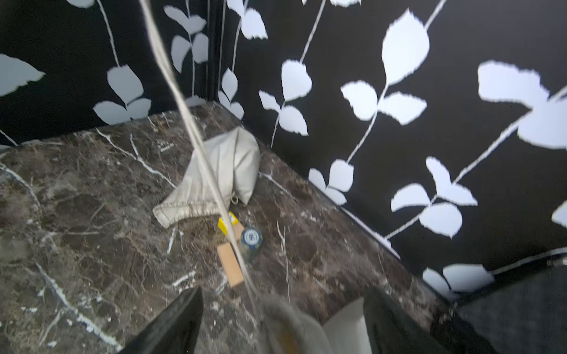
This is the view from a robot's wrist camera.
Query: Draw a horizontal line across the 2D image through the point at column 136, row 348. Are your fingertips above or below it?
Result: above
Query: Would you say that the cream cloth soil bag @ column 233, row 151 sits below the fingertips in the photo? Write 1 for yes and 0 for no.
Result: 0
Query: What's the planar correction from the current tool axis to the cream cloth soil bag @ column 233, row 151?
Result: left by 10.7 cm and down by 5.1 cm
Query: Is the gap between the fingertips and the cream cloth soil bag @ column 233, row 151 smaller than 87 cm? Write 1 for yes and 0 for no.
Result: 1
